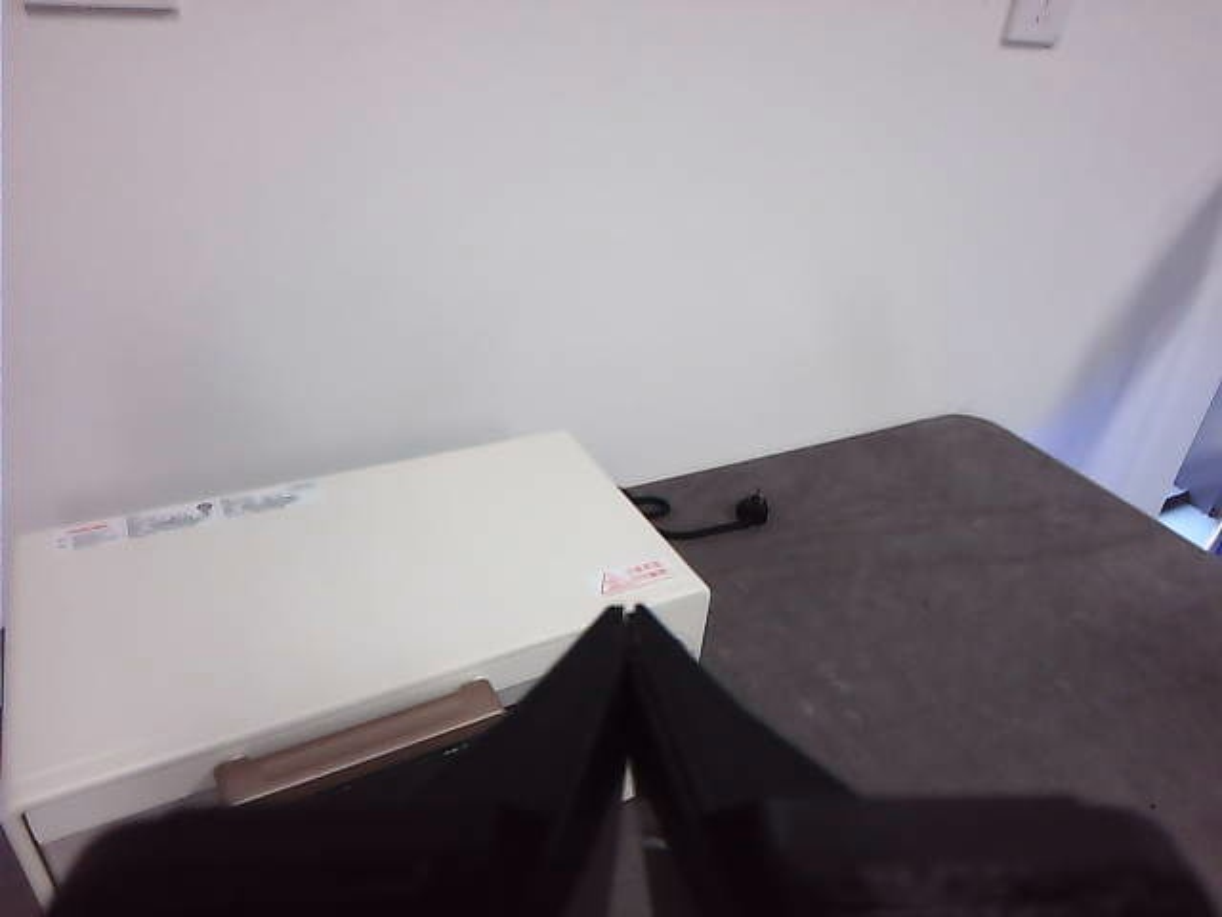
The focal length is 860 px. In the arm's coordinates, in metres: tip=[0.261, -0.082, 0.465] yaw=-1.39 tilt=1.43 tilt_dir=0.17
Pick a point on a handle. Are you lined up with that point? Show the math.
Handle: pixel (358, 746)
Going straight down, the gripper lands: below the image
Offset right in the image ~ -0.115 m
Offset up in the image ~ 0.210 m
Image right, in the arm's axes = (cos(yaw), sin(yaw)) = (cos(-1.39), sin(-1.39)) = (0.180, -0.984)
Image up, in the arm's axes = (-sin(yaw), cos(yaw)) = (0.984, 0.180)
Move = offset right * image right + offset up * image up = -0.115 * (0.180, -0.984) + 0.210 * (0.984, 0.180) = (0.186, 0.151) m
Target = tip + move = (0.261, -0.082) + (0.186, 0.151) = (0.447, 0.069) m
Length of the move = sqrt(0.186**2 + 0.151**2) = 0.240 m
Lined up (within 0.02 m)? 0.240 >= 0.02, so no
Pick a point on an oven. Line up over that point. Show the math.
Oven: pixel (346, 631)
Going straight down, the gripper lands: below the image
Offset right in the image ~ -0.137 m
Offset up in the image ~ 0.273 m
Image right, in the arm's axes = (cos(yaw), sin(yaw)) = (cos(-1.39), sin(-1.39)) = (0.180, -0.984)
Image up, in the arm's axes = (-sin(yaw), cos(yaw)) = (0.984, 0.180)
Move = offset right * image right + offset up * image up = -0.137 * (0.180, -0.984) + 0.273 * (0.984, 0.180) = (0.244, 0.184) m
Target = tip + move = (0.261, -0.082) + (0.244, 0.184) = (0.505, 0.102) m
Length of the move = sqrt(0.244**2 + 0.184**2) = 0.306 m
Lined up before moving (within 0.02 m)? 0.306 >= 0.02, so no
